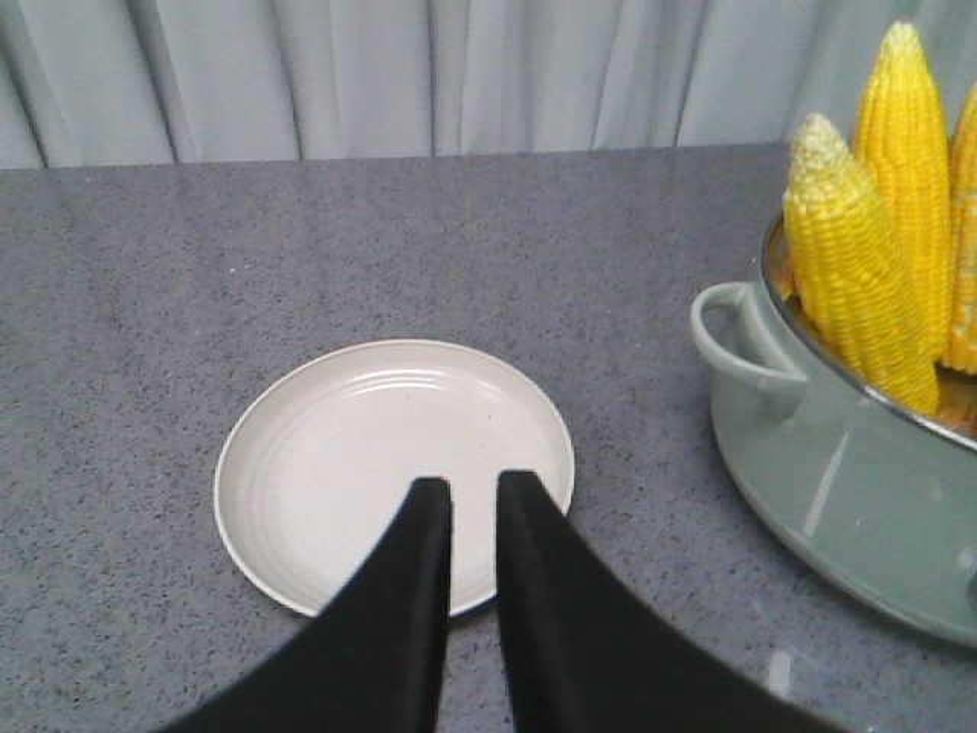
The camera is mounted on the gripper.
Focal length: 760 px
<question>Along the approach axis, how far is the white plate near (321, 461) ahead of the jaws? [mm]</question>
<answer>285 millimeters</answer>
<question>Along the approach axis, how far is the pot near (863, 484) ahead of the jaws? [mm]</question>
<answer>172 millimeters</answer>
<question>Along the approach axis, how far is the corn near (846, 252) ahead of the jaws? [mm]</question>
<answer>210 millimeters</answer>
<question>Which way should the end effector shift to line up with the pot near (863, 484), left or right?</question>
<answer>right</answer>
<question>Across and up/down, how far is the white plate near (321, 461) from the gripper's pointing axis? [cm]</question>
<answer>8.2 centimeters left, then 16.0 centimeters down</answer>
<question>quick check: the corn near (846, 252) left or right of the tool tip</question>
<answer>right</answer>
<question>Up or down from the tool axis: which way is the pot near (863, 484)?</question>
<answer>down</answer>
